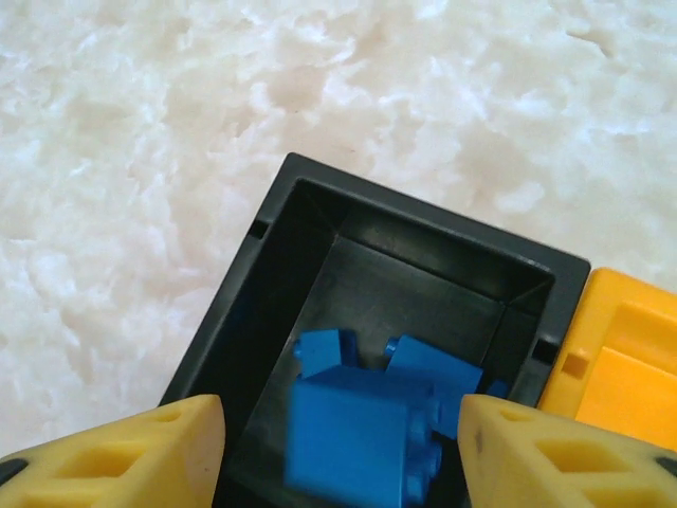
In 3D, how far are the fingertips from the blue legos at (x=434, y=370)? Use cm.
10 centimeters away.
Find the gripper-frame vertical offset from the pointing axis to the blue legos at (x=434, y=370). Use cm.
Move the gripper 5 centimeters down.
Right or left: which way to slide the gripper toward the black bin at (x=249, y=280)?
Hmm, left.
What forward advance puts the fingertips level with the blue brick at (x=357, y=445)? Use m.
Approximately 0.02 meters.
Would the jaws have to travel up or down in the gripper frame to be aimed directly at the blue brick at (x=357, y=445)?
It's down in the gripper's frame.
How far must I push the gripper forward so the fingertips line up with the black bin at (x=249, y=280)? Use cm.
About 8 centimeters.
